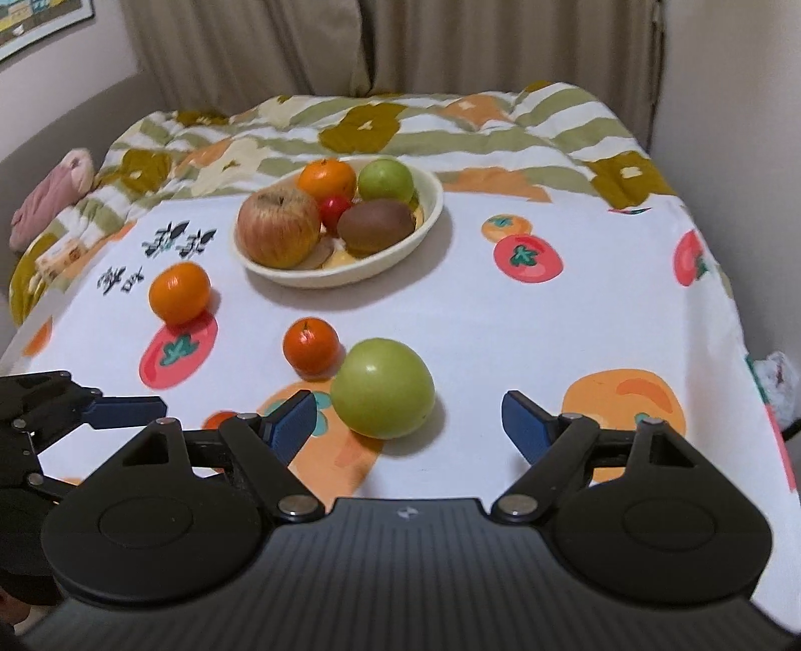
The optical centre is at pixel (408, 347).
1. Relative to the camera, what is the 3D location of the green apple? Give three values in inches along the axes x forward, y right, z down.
7.1, -0.5, 1.6
